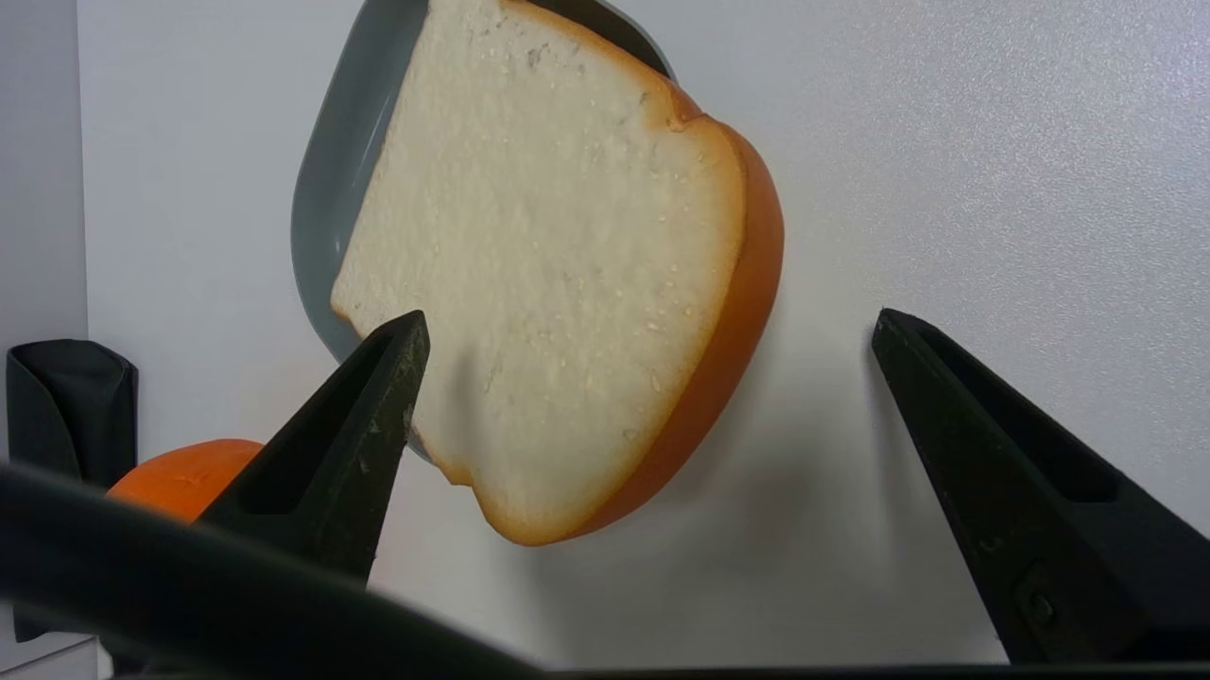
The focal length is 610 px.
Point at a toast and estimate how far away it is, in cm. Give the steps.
Location: (548, 264)
Edges: (479, 502), (634, 57)
Apparent size = sqrt((634 - 479)^2 + (502 - 57)^2) = 471 px
Physical size ≈ 10.2 cm
Distance from the camera = focal length * physical size / apparent size = 610 * 10.2 / 471 = 13.2 cm
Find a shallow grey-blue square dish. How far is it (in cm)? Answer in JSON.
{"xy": [325, 199], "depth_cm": 20.8}
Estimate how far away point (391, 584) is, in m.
0.231
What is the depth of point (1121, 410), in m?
0.115
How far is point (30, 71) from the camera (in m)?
0.351
